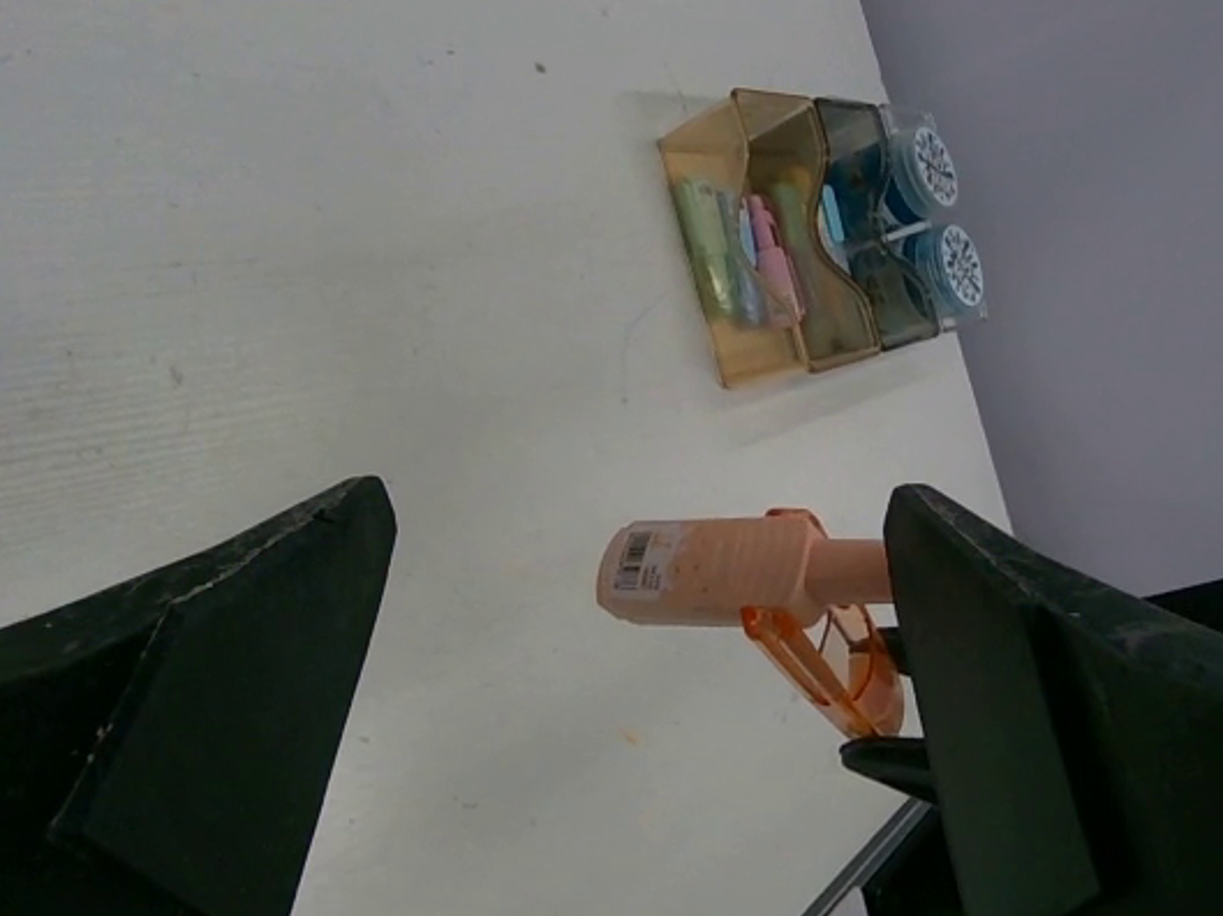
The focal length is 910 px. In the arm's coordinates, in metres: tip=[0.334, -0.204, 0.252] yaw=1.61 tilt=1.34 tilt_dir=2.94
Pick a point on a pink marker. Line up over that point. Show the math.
Pink marker: pixel (773, 264)
Where the gripper would land: (156, 615)
Gap right in the picture ~ 0.299 m
Gap up in the picture ~ 0.236 m
Picture right, in the arm's axes = (cos(yaw), sin(yaw)) = (cos(1.61), sin(1.61)) = (-0.039, 0.999)
Picture up, in the arm's axes = (-sin(yaw), cos(yaw)) = (-0.999, -0.039)
Move = gap right * picture right + gap up * picture up = 0.299 * (-0.039, 0.999) + 0.236 * (-0.999, -0.039) = (-0.247, 0.289) m
Target = tip + move = (0.334, -0.204) + (-0.247, 0.289) = (0.087, 0.085) m
Distance to move = sqrt((-0.247)**2 + 0.289**2) = 0.380 m
Lined up before moving (within 0.02 m)? 0.380 >= 0.02, so no
